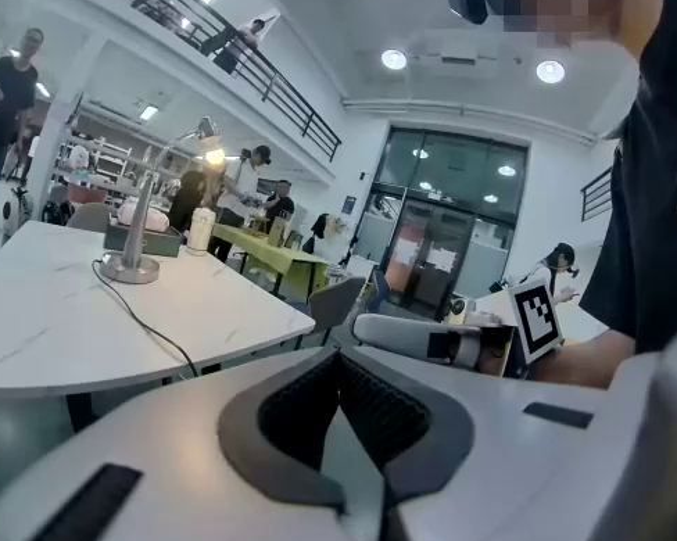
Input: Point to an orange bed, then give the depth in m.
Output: No orange bed visible
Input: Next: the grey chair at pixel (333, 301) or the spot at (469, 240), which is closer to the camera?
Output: The grey chair at pixel (333, 301)
